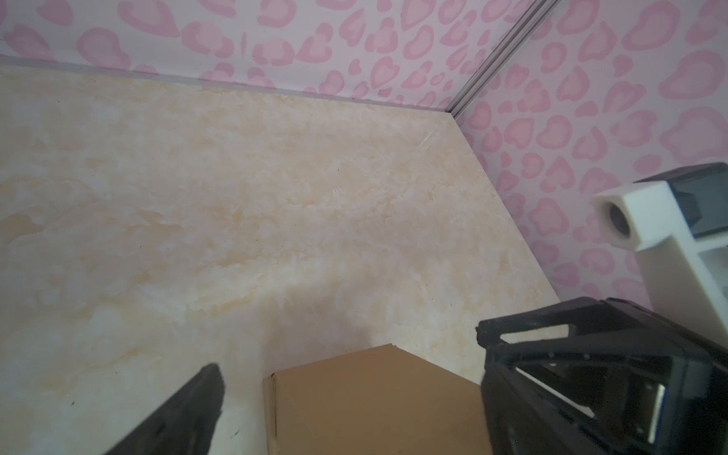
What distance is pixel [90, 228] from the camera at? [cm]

29.3 centimetres.

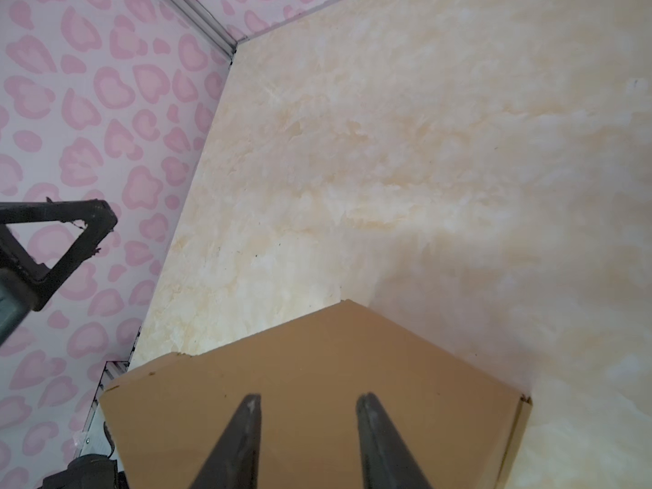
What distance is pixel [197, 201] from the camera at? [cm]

59.3 centimetres.

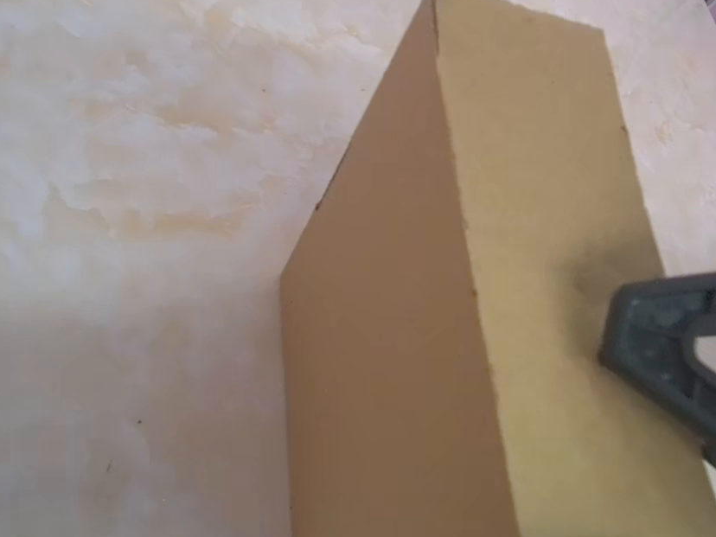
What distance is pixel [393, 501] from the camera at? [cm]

13.7 centimetres.

